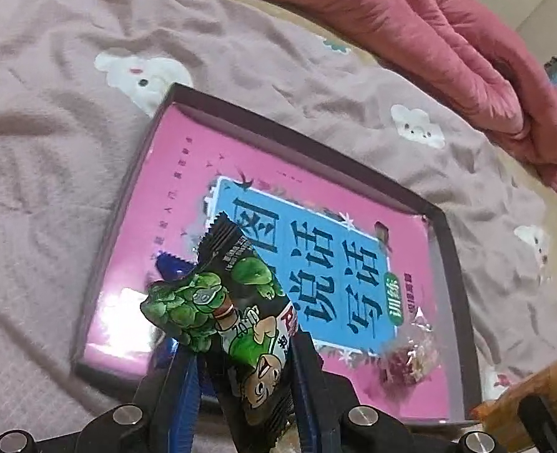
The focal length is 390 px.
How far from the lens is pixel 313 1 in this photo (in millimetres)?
622

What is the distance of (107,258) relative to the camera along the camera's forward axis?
196 mm

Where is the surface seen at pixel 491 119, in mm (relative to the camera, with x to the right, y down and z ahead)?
(514, -260, 800)

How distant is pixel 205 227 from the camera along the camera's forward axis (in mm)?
262

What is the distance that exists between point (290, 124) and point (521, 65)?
833mm

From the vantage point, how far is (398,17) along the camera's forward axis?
2.184 ft

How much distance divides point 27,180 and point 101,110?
74 millimetres

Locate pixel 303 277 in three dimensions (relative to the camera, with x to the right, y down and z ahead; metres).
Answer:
(0.019, 0.037, 0.281)

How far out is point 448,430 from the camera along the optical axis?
0.837ft

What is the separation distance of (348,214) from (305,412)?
27.6 centimetres

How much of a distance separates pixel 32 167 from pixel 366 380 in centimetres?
27.5

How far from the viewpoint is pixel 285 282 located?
270 mm

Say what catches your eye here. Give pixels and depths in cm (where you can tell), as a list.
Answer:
- black-and-green snack packet [240,315]: 10.5 cm
- clear-wrapped candy [411,358]
- dark-rimmed tray [302,140]: 33.4 cm

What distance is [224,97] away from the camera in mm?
351

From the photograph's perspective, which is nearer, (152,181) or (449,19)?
(152,181)

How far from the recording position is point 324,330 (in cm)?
26.5

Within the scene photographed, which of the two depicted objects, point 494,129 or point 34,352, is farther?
point 494,129

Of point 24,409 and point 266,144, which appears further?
point 266,144
